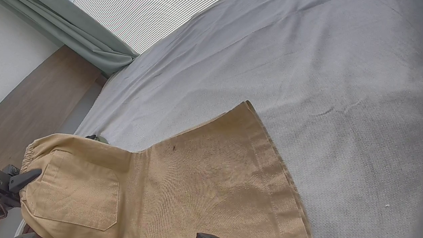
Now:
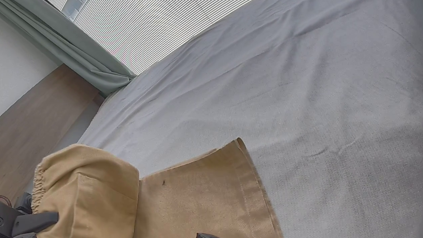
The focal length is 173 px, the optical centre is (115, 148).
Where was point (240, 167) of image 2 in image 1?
[251, 127]
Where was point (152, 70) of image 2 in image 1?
[156, 48]
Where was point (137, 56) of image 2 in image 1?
[140, 36]
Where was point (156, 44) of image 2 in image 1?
[158, 22]
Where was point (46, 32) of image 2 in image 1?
[45, 14]
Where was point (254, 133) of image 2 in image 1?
[262, 97]
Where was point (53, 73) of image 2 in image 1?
[54, 55]
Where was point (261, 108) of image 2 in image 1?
[268, 75]
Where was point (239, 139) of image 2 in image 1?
[247, 102]
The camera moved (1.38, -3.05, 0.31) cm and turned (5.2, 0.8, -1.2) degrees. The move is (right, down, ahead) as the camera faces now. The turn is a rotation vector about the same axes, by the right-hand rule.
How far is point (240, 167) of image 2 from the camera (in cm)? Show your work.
Match in image 1: (251, 127)
Lens distortion: too large to triangulate
Depth ~ 18.9 cm
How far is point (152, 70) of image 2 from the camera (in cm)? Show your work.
Match in image 1: (156, 48)
Lens distortion: too large to triangulate
Depth ~ 95.6 cm
